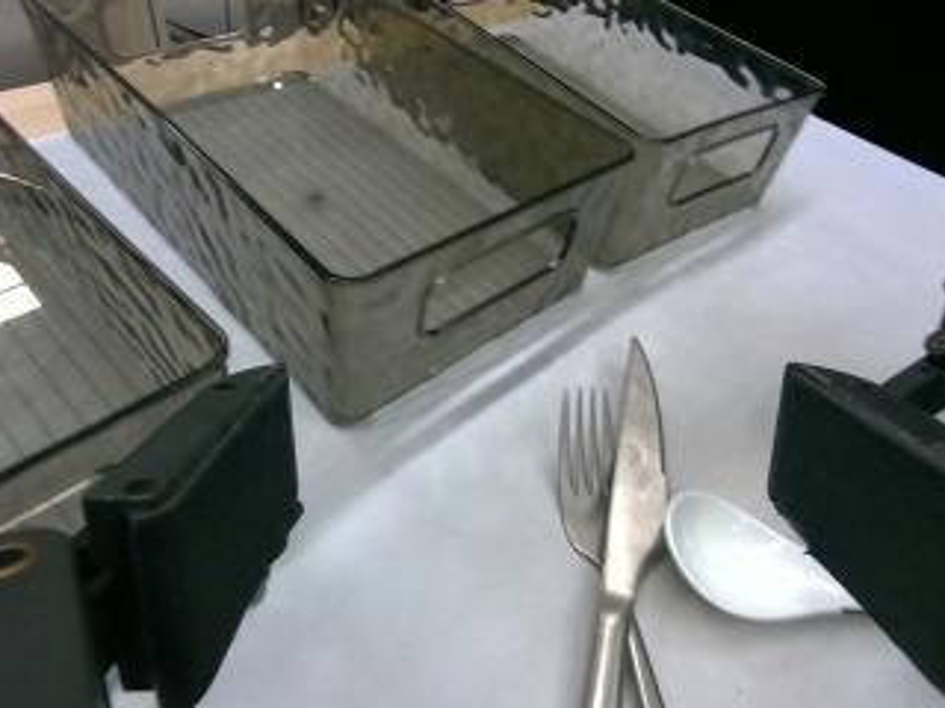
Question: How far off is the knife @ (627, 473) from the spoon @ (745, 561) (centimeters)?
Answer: Approximately 5.2 centimeters.

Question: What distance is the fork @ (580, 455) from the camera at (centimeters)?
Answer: The fork @ (580, 455) sits about 25.3 centimeters away.

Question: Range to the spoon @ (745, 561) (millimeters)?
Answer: Roughly 230 millimeters.

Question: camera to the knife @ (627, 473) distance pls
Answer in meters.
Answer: About 0.237 meters from the camera.

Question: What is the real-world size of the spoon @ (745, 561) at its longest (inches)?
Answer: About 2.5 inches, I think.

